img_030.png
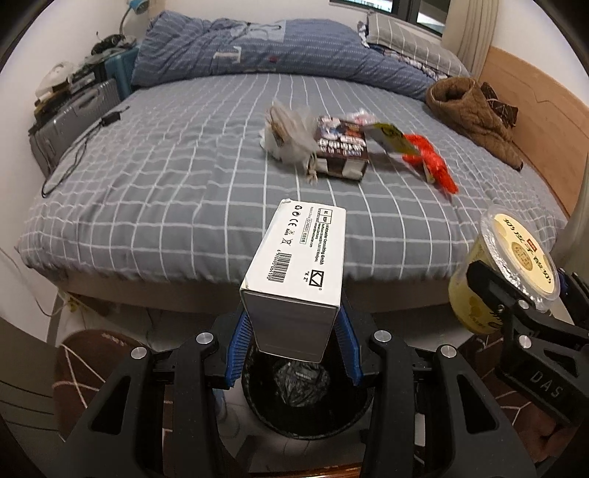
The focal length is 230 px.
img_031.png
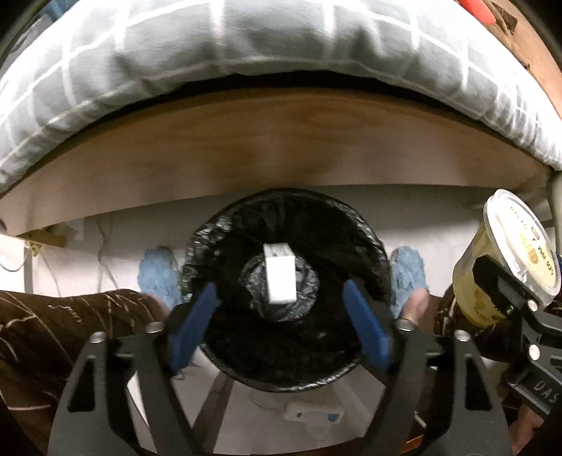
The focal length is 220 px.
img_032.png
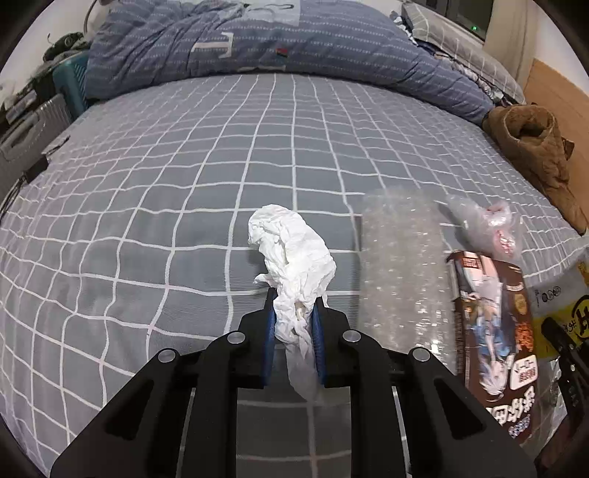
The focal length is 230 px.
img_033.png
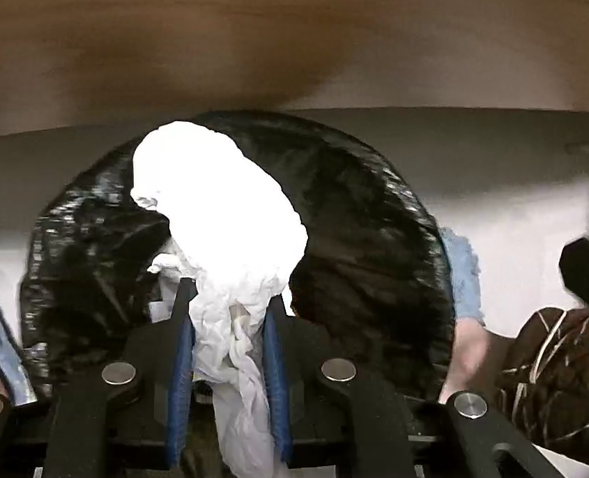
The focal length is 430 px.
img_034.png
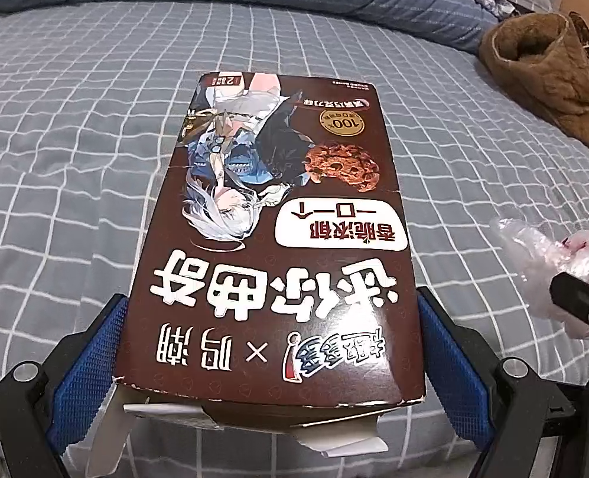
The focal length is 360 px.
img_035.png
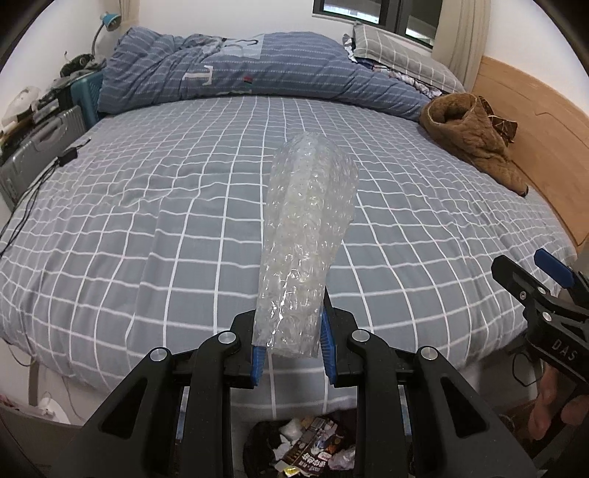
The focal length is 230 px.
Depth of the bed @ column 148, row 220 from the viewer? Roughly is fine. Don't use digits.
Ten inches.

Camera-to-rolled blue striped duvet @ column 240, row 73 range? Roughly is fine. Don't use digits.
Twenty-six inches.

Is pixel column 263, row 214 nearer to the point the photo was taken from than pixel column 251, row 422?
No.

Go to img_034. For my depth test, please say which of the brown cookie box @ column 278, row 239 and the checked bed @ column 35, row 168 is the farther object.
The checked bed.

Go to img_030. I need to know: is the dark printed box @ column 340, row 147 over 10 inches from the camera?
Yes.

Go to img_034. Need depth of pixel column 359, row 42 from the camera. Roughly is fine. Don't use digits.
Twenty-nine inches.

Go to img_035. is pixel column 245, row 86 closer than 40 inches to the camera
Yes.

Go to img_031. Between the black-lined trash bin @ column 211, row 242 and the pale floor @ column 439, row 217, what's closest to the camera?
The black-lined trash bin.

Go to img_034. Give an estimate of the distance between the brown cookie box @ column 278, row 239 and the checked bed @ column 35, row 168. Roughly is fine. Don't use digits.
Thirteen inches.

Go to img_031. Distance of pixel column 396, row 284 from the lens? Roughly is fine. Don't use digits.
Nineteen inches.

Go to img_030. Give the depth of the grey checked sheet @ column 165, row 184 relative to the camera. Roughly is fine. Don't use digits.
Twelve inches.

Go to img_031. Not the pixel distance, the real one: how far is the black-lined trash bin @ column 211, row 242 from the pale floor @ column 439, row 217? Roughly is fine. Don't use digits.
Twenty-six inches.

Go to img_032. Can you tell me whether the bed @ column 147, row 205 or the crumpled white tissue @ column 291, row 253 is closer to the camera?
The crumpled white tissue.

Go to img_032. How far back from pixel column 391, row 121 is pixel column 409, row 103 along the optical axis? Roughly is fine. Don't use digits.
Five inches.

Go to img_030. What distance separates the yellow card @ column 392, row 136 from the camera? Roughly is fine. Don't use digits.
Fourteen inches.

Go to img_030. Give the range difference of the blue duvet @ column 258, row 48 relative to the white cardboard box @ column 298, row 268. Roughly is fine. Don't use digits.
Twenty-four inches.

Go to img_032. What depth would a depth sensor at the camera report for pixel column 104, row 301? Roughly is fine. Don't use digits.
Five inches.

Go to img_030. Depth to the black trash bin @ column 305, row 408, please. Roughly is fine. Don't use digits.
Twenty inches.

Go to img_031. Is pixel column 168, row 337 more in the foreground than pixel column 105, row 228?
Yes.

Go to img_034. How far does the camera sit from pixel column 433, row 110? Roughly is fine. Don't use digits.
Twenty-two inches.

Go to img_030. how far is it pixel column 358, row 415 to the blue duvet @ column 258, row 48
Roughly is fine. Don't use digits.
Fifty-one inches.

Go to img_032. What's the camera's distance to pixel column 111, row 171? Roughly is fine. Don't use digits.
Nine inches.

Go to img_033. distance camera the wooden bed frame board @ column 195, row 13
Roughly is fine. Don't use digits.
Six inches.

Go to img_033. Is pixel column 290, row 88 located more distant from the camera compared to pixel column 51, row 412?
Yes.

